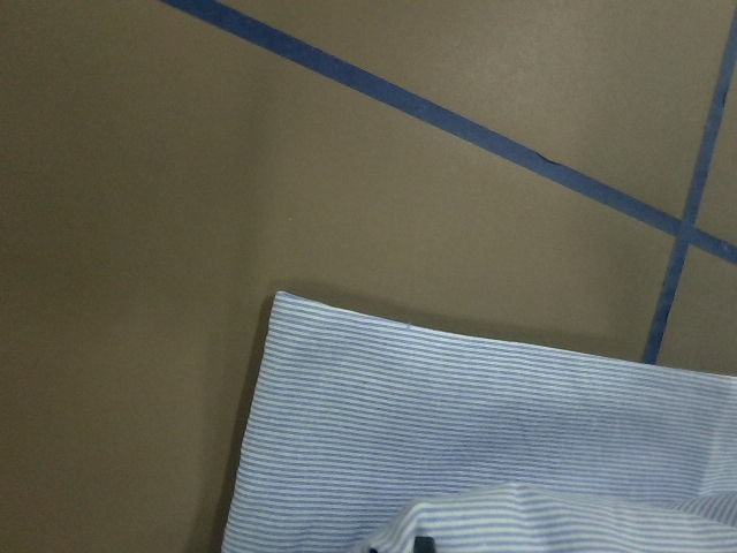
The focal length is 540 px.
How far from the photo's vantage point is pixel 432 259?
24.8 cm

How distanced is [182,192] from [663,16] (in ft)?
0.863

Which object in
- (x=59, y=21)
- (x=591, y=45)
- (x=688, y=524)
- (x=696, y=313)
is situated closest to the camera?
(x=59, y=21)

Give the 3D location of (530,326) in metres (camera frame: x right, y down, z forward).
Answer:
(0.079, 0.023, 0.263)

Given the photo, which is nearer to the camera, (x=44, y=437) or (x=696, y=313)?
(x=44, y=437)

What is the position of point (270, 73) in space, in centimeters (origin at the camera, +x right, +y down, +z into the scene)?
(-4.2, -8.7, 22.6)

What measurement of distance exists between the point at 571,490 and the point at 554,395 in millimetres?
49

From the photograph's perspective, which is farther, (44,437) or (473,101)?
(473,101)

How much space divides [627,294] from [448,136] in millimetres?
126

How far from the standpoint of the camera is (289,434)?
22.3 cm

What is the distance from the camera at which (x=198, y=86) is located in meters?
0.217

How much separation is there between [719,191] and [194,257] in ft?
0.912

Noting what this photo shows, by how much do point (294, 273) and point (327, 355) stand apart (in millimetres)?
38

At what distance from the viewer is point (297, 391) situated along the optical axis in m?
0.224

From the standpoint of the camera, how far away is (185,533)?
21.9 centimetres

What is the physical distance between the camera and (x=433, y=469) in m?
0.243

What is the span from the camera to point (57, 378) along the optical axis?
20.5 centimetres

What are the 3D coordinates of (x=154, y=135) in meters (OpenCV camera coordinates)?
(-0.085, -0.057, 0.213)

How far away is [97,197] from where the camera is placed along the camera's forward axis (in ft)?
0.681

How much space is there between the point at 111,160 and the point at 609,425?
10.12 inches

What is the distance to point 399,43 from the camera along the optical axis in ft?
0.794

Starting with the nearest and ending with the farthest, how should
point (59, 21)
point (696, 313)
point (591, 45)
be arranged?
point (59, 21), point (591, 45), point (696, 313)
